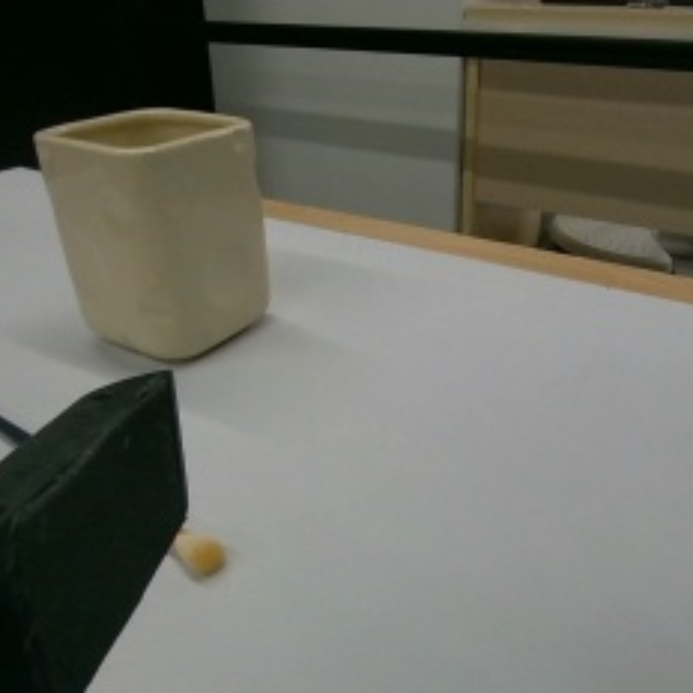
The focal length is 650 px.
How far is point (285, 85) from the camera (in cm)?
165.2
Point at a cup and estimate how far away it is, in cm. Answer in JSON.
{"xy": [150, 180], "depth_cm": 27.4}
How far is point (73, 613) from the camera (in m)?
0.07
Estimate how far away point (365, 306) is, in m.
0.39
